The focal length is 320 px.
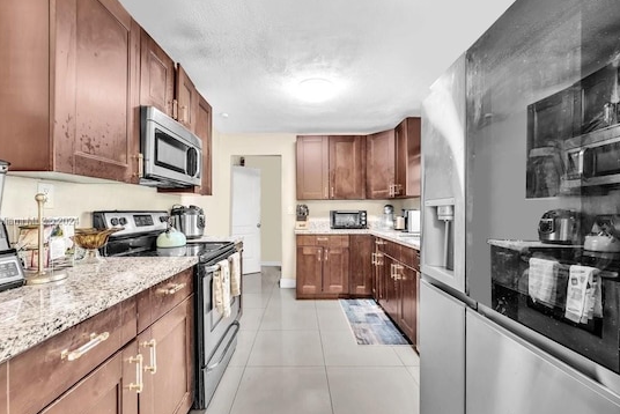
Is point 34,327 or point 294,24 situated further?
point 294,24

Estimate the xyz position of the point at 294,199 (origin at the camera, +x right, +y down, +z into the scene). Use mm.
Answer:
(-239, -106, 4822)

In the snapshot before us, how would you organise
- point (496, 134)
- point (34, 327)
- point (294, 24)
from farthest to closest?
point (294, 24) → point (496, 134) → point (34, 327)

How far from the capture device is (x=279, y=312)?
11.8 ft

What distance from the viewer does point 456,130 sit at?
121cm

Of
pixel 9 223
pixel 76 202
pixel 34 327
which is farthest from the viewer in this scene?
pixel 76 202

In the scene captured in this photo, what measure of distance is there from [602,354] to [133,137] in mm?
1954

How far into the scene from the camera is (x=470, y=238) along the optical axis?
109 centimetres

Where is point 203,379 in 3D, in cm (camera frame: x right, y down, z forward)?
(-60, 97, 174)

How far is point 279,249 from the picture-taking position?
691 centimetres

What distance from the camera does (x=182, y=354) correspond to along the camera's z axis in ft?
5.17

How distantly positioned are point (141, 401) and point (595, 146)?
153cm

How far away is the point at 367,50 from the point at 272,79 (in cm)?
89

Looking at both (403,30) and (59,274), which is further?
(403,30)

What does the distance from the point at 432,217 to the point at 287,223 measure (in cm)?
345

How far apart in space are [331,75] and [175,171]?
1554mm

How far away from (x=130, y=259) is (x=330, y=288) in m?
2.90

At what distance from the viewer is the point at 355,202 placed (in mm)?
4887

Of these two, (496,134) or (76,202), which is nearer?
(496,134)

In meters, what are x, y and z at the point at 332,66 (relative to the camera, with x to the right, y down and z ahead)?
(0.18, -1.12, 2.64)

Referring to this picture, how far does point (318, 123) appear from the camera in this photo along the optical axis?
13.7ft

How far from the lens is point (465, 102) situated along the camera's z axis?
1.15m

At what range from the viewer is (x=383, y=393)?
1963 mm
